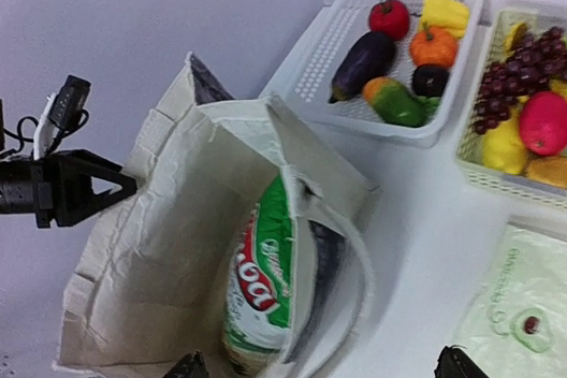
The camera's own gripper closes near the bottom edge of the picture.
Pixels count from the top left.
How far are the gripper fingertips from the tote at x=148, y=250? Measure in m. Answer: About 0.315 m
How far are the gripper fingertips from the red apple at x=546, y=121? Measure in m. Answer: About 0.407 m
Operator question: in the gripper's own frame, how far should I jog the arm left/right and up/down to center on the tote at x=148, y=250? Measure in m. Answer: Left: 0.178 m, down: 0.127 m
